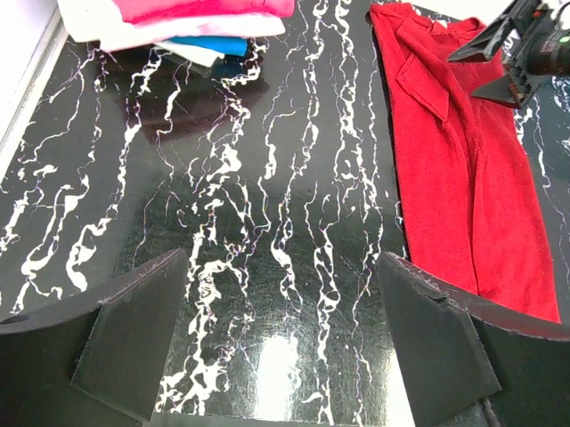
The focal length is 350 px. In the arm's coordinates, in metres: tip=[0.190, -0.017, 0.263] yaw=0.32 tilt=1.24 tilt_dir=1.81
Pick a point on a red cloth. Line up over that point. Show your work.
Red cloth: pixel (476, 233)
Spot straight below the gripper: (228, 315)
Error right in the picture ≈ 0.335 m
Error up in the picture ≈ 0.119 m
Picture right, in the arm's axes = (cos(yaw), sin(yaw)) = (cos(0.32), sin(0.32)) = (0.949, 0.315)
Picture up, in the arm's axes = (-sin(yaw), cos(yaw)) = (-0.315, 0.949)
Move = error right × picture right + error up × picture up = 0.335 × (0.949, 0.315) + 0.119 × (-0.315, 0.949) = (0.280, 0.218) m
Target = tip + move = (0.190, -0.017) + (0.280, 0.218) = (0.470, 0.201) m
Distance to move = √(0.280² + 0.218²) = 0.355 m
Lined up before the move (within 0.02 m)? 0.355 ≥ 0.02, so no
